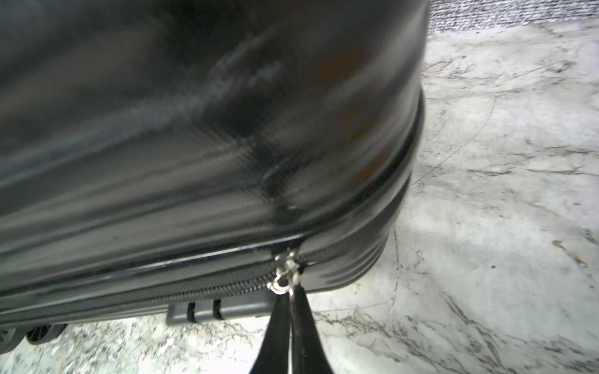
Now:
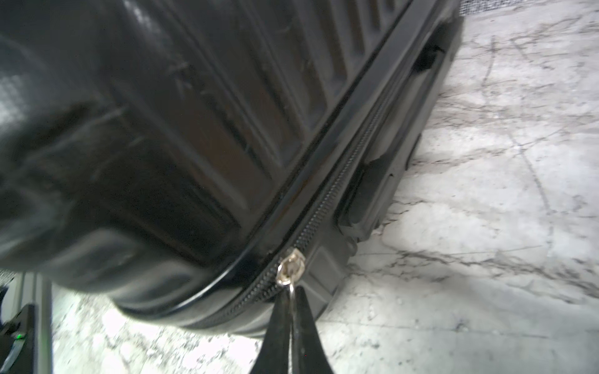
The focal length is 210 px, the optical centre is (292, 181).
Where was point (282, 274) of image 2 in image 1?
moved
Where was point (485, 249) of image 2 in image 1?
[347, 305]
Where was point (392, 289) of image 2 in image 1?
hidden
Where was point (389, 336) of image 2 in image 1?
out of view
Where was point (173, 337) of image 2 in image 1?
out of view
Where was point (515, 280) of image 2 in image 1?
[364, 339]
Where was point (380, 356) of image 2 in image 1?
out of view
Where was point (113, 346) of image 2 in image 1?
out of view
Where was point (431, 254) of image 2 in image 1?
hidden
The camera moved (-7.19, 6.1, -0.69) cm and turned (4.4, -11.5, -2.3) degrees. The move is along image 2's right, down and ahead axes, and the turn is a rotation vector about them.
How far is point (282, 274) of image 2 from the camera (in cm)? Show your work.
Same point in image 1: it moved, so can't triangulate
Depth: about 9.2 cm
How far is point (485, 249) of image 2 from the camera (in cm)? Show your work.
Same point in image 1: (347, 305)
Lens distortion: small, but non-square pixels can throw off triangulation
Depth: about 15.6 cm
